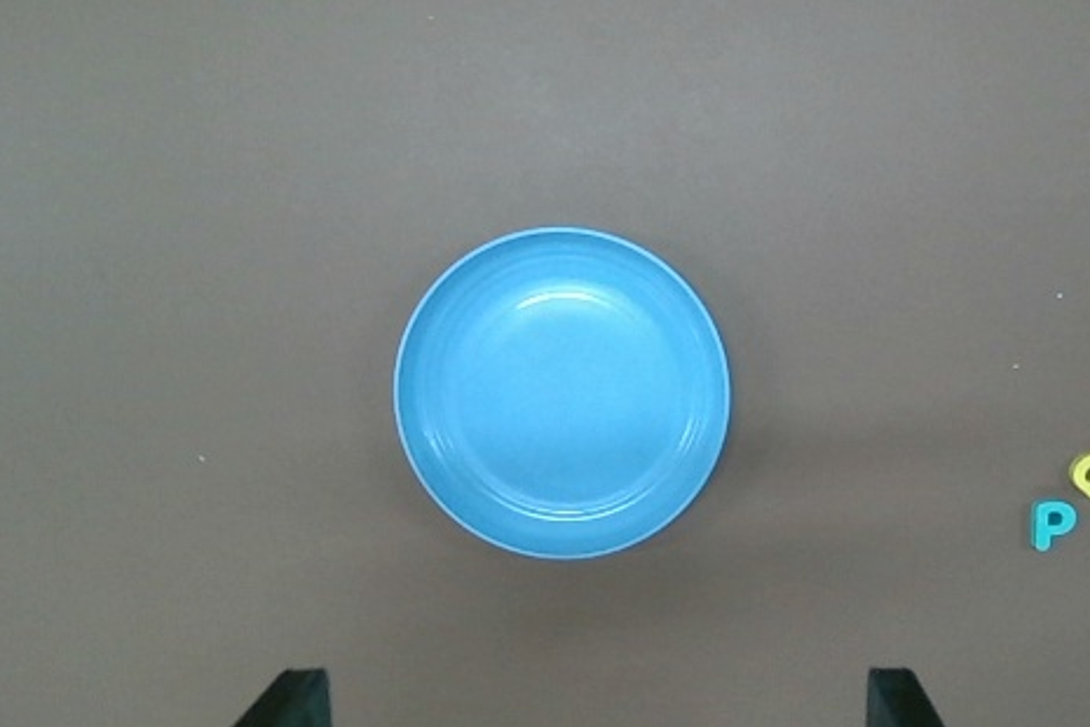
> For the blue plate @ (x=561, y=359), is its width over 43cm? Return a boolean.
false
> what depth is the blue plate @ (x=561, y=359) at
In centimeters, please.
approximately 55.1cm
